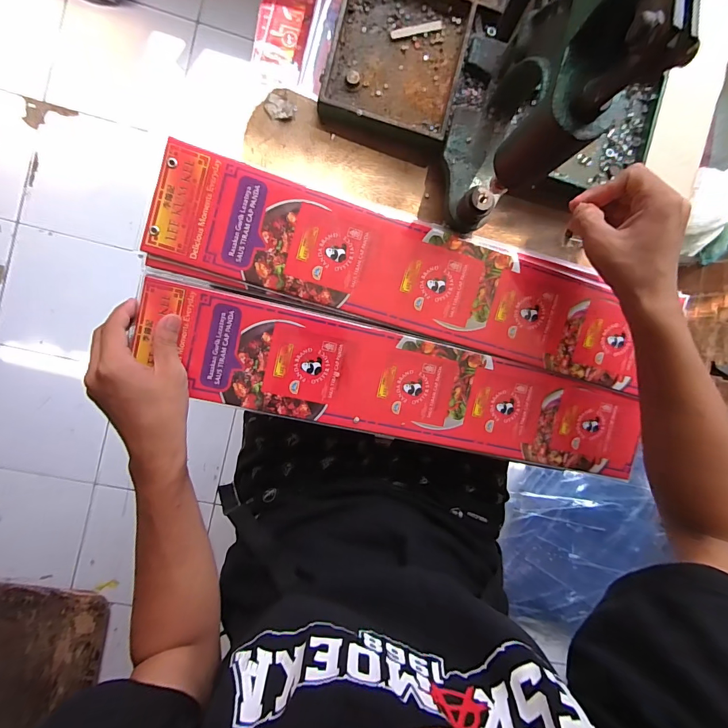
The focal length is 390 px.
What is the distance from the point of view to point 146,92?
1.085 m

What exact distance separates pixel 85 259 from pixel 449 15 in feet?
3.634

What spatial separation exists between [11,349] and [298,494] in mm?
1102

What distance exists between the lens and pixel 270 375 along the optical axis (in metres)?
0.398

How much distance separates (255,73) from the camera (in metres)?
0.952

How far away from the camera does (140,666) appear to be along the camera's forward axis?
35.8 centimetres

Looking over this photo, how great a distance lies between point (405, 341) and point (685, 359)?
0.817ft

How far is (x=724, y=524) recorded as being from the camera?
0.339m

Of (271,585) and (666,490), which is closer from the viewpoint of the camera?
(666,490)

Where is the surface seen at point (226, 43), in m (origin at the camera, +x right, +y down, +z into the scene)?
(-0.385, -0.900, 1.088)

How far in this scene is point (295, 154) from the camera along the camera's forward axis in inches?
15.93

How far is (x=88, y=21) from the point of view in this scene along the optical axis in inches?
42.35

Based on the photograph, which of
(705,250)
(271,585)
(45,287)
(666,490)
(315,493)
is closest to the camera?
(666,490)

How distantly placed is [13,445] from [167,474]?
1159mm

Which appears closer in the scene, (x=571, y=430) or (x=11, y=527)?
(x=571, y=430)

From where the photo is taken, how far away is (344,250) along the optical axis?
0.394 m

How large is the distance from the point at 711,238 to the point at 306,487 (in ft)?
4.576

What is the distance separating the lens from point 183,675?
1.131 ft

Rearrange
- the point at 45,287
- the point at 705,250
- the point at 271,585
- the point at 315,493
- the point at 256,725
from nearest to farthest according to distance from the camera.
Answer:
1. the point at 256,725
2. the point at 271,585
3. the point at 315,493
4. the point at 45,287
5. the point at 705,250

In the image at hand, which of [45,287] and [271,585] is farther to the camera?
[45,287]

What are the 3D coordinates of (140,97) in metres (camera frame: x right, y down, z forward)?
(-0.626, -0.745, 1.083)

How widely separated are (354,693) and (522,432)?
31.1 centimetres

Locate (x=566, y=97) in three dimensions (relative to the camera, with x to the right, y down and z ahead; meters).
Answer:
(0.117, -0.154, 0.224)
